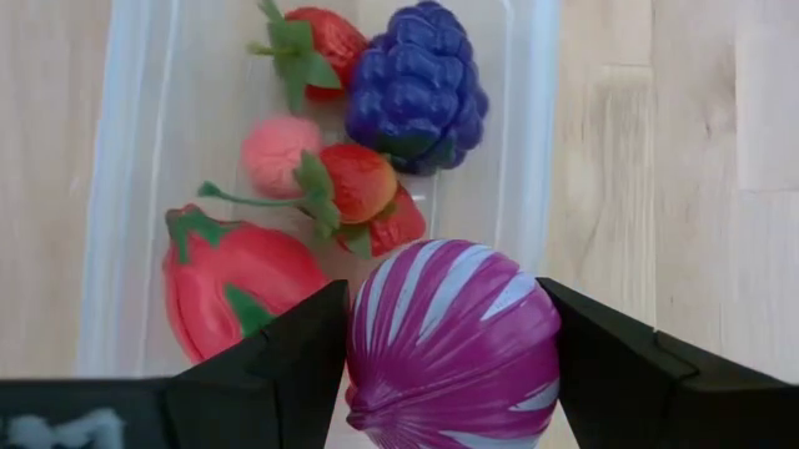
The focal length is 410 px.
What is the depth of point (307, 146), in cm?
13.1
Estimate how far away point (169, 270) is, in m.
0.12
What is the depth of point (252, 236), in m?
0.12
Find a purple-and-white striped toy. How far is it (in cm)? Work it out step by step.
Position in the image: (456, 319)
Edge pixels: (348, 342), (554, 347)
Span in pixels = √((554 − 348)² + (347 − 342)²) = 206 px
Actual span ≈ 4.3 cm
Distance = focal length × actual span / span in pixels = 410 × 4.3 / 206 = 8.6 cm
